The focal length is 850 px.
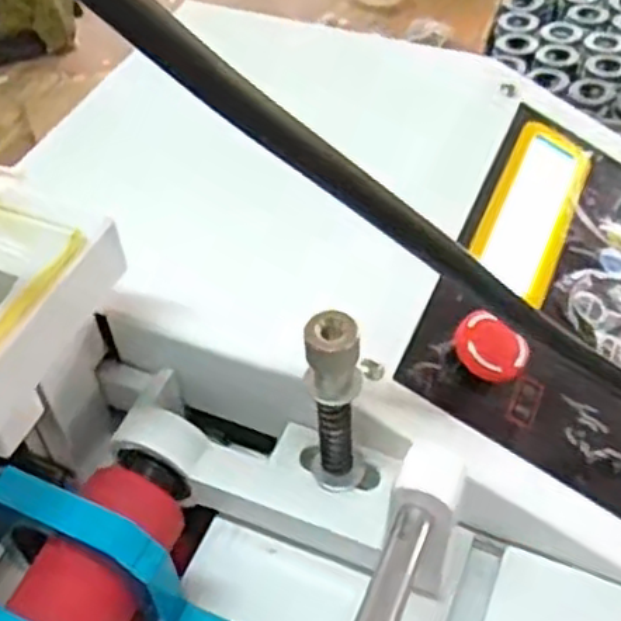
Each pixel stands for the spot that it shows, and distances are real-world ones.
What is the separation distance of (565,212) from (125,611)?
0.693ft

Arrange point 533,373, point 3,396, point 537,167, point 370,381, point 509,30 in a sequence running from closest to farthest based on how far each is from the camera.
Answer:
point 3,396, point 370,381, point 533,373, point 537,167, point 509,30

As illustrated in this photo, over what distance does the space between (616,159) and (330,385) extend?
0.657 ft

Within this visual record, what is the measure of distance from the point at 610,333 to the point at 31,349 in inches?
7.76

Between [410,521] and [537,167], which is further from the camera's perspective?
[537,167]

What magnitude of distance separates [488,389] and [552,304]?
0.164 feet

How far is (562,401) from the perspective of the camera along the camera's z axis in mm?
278

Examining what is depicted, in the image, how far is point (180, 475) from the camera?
0.27 metres

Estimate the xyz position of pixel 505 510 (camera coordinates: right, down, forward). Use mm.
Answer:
(58, 60, 258)

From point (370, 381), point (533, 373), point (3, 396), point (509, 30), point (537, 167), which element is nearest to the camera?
point (3, 396)

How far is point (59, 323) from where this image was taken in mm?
220

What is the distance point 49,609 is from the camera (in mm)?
234

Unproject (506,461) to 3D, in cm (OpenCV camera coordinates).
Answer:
(6.0, 4.6, 26.3)

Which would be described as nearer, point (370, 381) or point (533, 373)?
point (370, 381)

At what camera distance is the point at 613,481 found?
270 mm

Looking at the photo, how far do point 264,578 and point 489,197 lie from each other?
0.16m

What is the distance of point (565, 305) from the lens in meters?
0.30

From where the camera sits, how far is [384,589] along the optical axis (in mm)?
205

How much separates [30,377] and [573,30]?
89.7 cm

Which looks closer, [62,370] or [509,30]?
[62,370]

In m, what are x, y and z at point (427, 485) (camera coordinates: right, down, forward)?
(0.030, 0.044, 0.216)

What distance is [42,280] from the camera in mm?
211

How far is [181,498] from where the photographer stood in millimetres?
269
